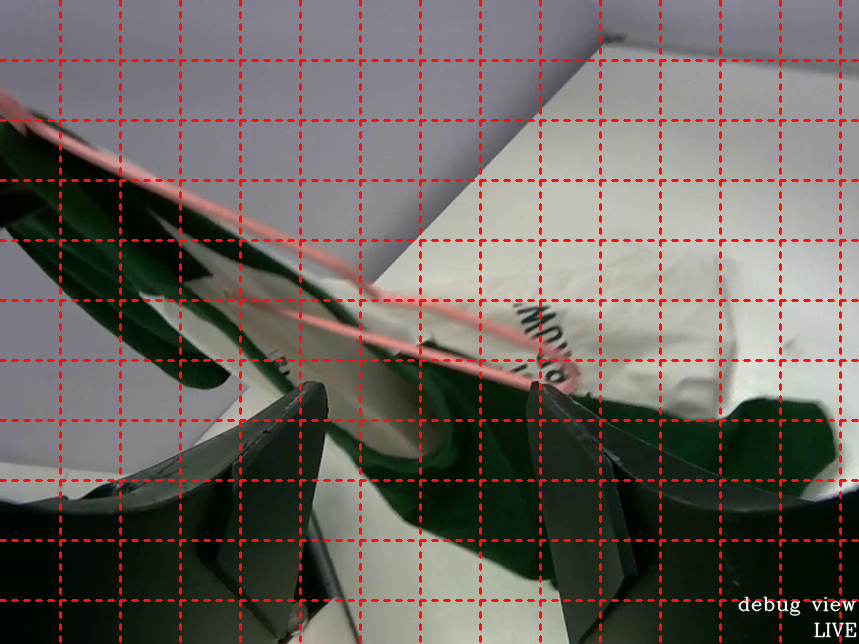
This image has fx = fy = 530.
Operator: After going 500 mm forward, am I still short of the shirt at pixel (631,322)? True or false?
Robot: false
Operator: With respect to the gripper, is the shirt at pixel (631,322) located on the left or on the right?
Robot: right
